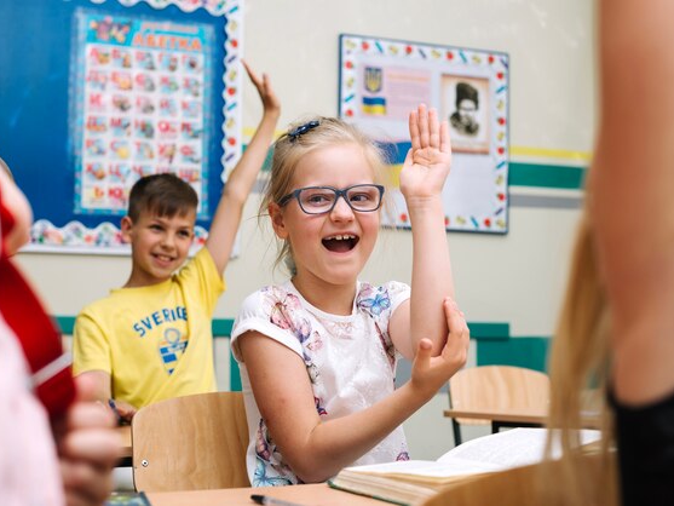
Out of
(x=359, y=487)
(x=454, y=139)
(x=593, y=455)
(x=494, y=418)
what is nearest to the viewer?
(x=593, y=455)

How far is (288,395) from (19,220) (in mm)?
962

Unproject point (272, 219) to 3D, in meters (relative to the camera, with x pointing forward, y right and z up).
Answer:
(1.78, -0.13, 0.07)

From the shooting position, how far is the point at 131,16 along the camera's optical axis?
11.6 ft

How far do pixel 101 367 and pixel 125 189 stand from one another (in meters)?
1.07

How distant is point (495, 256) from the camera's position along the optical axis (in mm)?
4107

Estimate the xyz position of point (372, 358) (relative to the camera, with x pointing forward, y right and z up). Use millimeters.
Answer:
(1610, 63, -189)

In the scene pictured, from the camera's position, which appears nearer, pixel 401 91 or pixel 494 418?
pixel 494 418

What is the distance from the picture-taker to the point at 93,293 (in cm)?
345

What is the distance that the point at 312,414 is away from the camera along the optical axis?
1.44 meters

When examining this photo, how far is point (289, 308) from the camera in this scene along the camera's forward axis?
1.60 m

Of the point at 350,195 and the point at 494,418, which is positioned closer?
the point at 350,195

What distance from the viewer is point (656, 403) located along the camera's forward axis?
45 cm

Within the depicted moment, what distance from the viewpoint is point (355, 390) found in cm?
156

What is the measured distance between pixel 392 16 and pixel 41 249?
1789mm

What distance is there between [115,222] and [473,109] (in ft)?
5.51

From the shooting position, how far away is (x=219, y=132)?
11.9ft

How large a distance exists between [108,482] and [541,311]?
3.74 metres

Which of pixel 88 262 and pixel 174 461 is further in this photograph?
pixel 88 262

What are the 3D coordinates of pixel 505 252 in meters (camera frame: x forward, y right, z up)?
(4.12, 0.77, 0.00)

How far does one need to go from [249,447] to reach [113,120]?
7.31 ft

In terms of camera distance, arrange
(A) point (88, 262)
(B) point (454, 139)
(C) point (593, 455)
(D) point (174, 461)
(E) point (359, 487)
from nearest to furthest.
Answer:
(C) point (593, 455), (E) point (359, 487), (D) point (174, 461), (A) point (88, 262), (B) point (454, 139)

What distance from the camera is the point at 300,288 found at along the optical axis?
1.68 meters
